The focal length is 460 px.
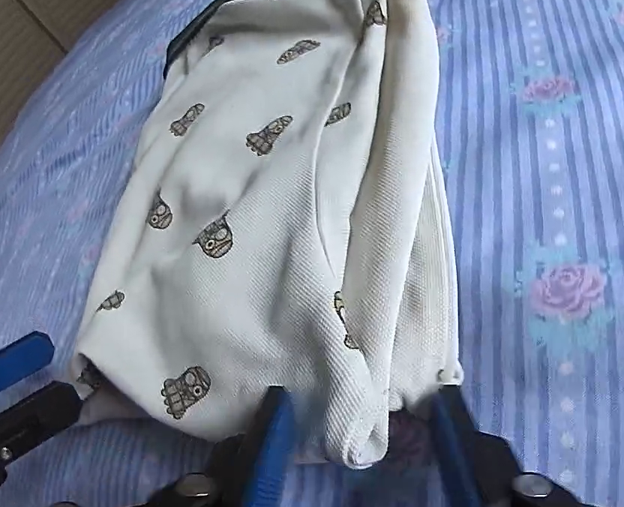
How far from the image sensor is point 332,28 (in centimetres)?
20.5

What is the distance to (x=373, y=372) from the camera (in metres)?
0.119

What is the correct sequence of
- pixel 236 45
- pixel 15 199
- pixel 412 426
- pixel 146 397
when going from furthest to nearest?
pixel 15 199 > pixel 236 45 > pixel 146 397 > pixel 412 426

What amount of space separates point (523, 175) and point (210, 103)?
0.156 m

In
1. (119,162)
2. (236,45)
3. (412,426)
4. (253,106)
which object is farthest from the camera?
(119,162)

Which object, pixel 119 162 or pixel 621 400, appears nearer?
pixel 621 400

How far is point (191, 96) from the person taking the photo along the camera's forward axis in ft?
0.776

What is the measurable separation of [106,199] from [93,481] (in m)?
0.186

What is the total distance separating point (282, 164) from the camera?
0.533 feet

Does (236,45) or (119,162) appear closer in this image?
(236,45)

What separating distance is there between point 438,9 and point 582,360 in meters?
0.186

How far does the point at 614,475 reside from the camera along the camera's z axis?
0.086 metres

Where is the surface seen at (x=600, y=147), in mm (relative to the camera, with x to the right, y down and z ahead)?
(96, -37, 131)

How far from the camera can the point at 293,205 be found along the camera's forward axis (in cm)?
14.8

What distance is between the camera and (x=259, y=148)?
0.186m

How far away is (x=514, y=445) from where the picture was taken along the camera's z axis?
4.05 inches

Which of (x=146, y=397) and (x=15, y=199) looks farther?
(x=15, y=199)

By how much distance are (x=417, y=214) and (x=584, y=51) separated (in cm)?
10.8

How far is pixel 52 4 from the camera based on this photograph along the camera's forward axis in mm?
1392

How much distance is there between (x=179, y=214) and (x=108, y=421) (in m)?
0.104

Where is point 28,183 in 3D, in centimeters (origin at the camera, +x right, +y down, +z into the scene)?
(-29.4, -7.4, 40.5)

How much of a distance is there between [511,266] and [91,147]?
1.141ft

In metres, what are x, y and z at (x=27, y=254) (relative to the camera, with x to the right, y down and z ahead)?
(-0.242, -0.002, 0.336)
